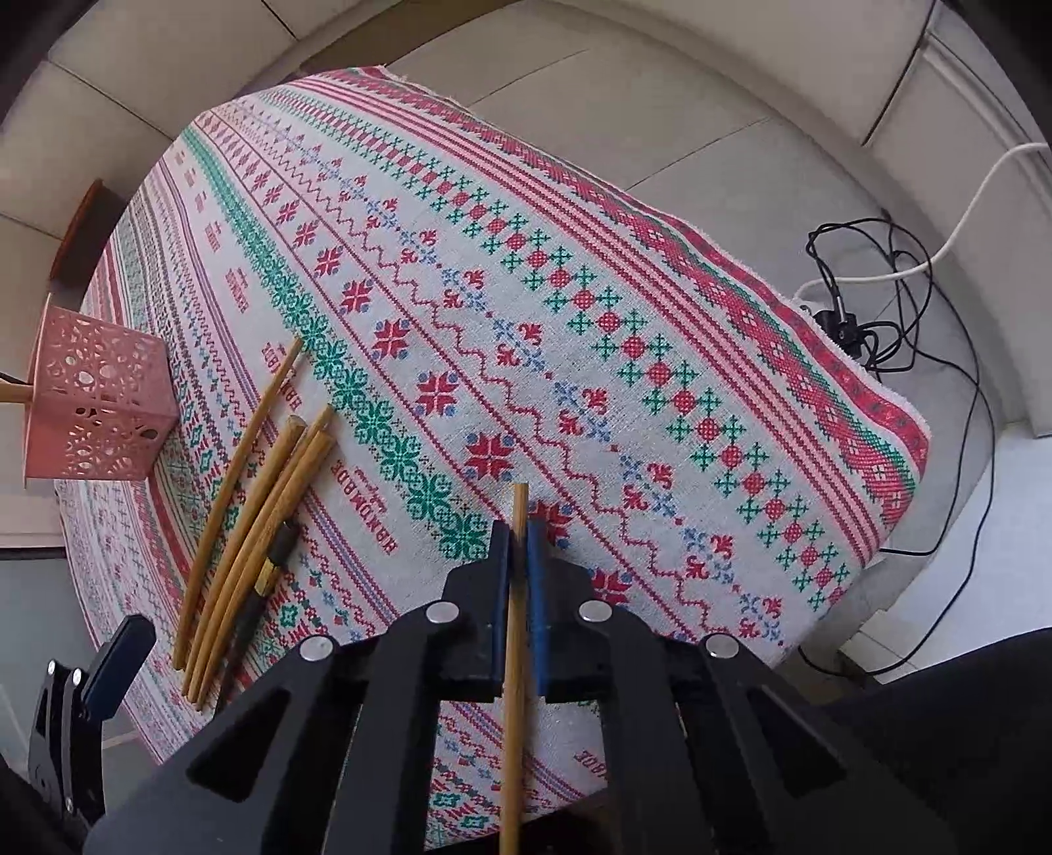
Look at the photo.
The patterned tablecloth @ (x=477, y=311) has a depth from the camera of 13.4 centimetres.
